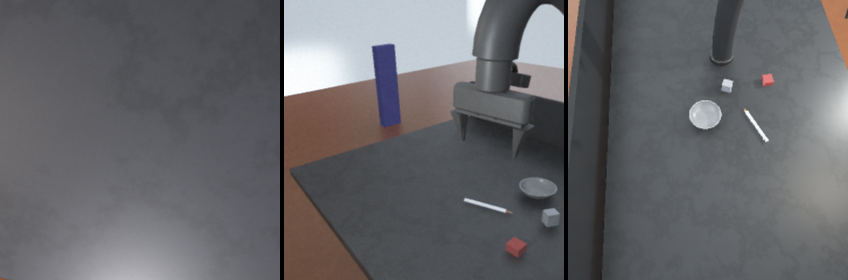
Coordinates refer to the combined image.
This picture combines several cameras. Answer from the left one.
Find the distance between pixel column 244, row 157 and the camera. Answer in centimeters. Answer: 40.8 cm
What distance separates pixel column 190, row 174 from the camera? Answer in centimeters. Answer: 41.3 cm
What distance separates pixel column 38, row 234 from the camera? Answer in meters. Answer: 0.430 m
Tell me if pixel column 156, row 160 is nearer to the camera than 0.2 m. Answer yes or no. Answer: no
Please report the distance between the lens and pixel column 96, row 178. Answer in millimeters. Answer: 416 mm
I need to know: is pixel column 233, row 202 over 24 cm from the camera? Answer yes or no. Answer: yes
